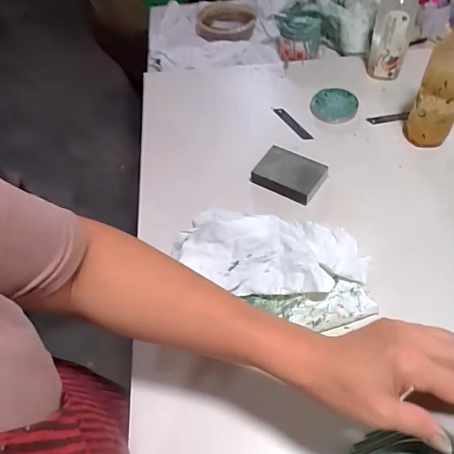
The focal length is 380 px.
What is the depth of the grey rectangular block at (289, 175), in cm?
58.0
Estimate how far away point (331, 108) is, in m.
0.66
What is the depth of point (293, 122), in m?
0.66
